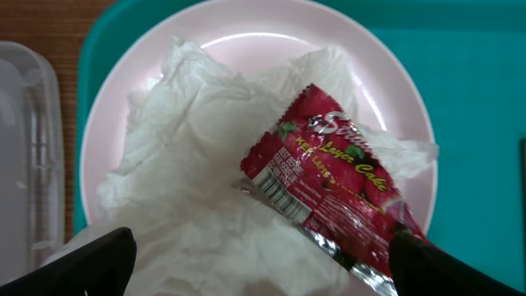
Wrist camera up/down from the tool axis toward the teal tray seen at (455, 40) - Up
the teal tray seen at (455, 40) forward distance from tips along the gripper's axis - 10.1 centimetres
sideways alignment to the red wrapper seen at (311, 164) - Right 2.3 centimetres
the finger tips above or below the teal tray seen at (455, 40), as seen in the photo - Below
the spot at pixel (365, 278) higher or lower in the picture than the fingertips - Lower
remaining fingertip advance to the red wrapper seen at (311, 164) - 4.0 centimetres
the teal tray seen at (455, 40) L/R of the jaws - Right
